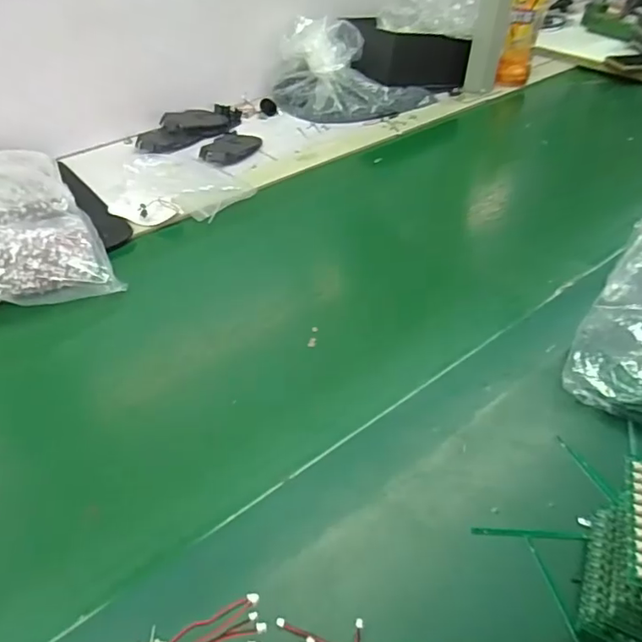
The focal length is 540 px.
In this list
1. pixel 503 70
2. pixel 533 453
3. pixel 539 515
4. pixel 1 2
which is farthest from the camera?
pixel 503 70

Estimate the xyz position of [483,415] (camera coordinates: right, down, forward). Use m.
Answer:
(0.138, 0.080, 0.468)

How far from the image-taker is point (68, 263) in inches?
22.46

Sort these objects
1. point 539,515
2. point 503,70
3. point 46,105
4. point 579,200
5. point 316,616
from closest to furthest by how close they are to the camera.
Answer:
point 316,616
point 539,515
point 46,105
point 503,70
point 579,200

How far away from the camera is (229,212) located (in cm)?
71.4

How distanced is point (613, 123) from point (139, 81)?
3.373ft

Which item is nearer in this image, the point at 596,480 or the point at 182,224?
the point at 596,480

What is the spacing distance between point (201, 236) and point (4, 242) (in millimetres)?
236

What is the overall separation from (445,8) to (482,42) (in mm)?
90

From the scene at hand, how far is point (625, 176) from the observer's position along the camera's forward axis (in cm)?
128.0

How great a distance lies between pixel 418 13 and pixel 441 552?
3.105 ft

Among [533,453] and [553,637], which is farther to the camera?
[533,453]

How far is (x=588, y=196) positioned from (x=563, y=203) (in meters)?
0.077

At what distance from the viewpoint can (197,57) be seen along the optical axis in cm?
94.0

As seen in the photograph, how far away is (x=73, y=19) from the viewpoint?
83.5 centimetres

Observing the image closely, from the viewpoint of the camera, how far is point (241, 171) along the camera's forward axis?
2.628ft

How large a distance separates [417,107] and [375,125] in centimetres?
11.0

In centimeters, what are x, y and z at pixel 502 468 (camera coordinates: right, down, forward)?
(14.1, 11.6, 43.1)

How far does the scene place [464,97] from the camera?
1.015 meters

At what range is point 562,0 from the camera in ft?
4.840

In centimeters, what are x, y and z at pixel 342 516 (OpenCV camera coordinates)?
(1.5, 14.2, 39.0)

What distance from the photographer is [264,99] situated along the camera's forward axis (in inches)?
37.60
